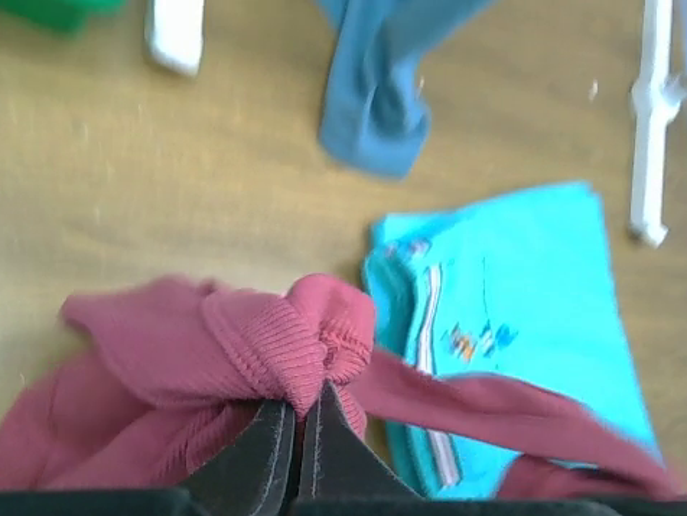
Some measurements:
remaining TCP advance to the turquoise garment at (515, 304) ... 227 mm
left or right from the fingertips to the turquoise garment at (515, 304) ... right
